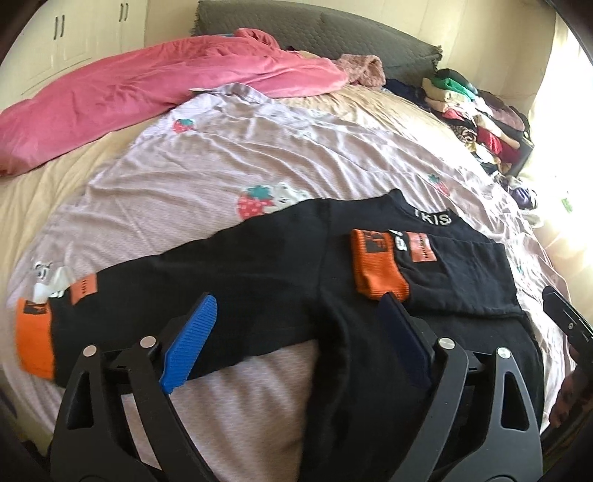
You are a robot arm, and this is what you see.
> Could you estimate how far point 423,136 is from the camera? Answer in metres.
0.743 m.
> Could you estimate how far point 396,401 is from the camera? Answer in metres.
0.136 m.
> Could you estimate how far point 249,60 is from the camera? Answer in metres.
0.589 m.
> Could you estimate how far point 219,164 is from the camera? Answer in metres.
0.321 m.
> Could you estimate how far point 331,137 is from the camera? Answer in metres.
0.422 m.
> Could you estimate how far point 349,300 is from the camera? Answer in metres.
0.206 m.
